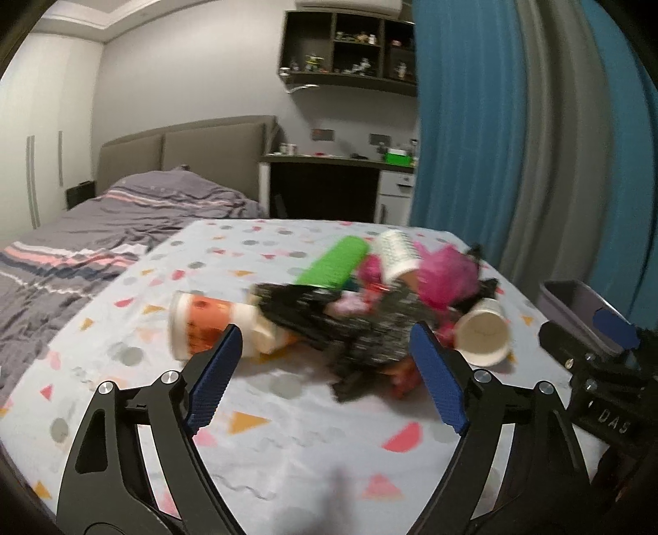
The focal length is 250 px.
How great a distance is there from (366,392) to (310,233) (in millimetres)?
441

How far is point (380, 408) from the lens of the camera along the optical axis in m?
0.189

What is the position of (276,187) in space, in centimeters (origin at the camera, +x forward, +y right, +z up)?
(156.8, -32.9, 49.4)

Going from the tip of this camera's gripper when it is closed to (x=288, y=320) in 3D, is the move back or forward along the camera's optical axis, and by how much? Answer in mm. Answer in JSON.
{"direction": "forward", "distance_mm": 84}

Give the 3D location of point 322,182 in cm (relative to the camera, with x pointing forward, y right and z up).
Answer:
(159.3, -2.8, 52.9)

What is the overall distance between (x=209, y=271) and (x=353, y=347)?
0.292 meters

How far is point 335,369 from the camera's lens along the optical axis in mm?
216

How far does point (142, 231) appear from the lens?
0.826 m

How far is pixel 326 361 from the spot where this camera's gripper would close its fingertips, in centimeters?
12.8

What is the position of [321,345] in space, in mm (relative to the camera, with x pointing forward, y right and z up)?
(221, -5, -76)

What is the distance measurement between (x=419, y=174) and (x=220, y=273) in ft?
4.046

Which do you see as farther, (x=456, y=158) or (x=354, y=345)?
(x=456, y=158)

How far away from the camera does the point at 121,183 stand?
1.264 m

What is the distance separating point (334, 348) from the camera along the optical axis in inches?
8.42

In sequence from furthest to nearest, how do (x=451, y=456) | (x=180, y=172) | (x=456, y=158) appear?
(x=180, y=172)
(x=456, y=158)
(x=451, y=456)

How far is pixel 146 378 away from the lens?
18.0cm

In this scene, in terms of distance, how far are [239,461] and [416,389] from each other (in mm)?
170

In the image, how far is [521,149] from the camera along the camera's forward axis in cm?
48.8

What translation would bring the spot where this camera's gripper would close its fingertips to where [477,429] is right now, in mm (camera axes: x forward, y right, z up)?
(-82, 42, -12)

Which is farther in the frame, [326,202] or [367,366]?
[326,202]

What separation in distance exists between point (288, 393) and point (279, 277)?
0.217m

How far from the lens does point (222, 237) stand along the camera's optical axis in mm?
537

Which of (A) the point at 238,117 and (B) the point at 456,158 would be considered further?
(A) the point at 238,117

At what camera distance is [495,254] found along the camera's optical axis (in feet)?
2.101

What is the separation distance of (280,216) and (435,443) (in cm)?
162.1

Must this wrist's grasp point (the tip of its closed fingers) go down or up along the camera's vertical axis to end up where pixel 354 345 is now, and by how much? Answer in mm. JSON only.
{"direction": "down", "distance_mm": 37}

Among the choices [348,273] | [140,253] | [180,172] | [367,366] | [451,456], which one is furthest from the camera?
[180,172]
